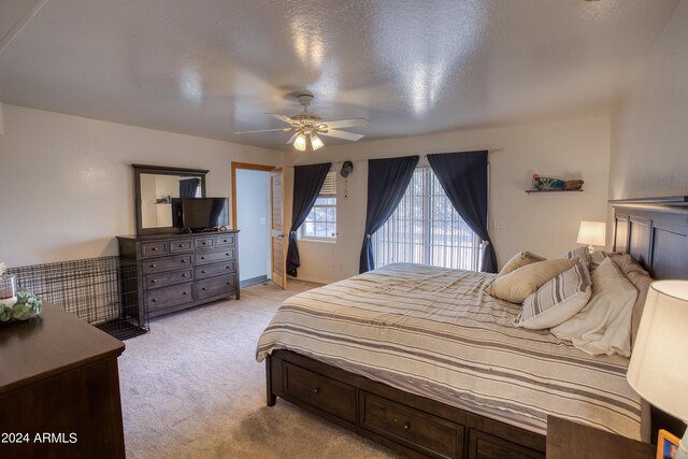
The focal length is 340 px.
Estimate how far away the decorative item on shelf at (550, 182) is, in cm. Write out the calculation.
Opposite edges: (532, 181), (564, 187)
Actual span ≈ 39.4 cm
Span in pixels = √((564 - 532)² + (187 - 181)²) = 33 px
Depth = focal length × actual span / span in pixels = 340 × 39.4 / 33 = 405.9 cm
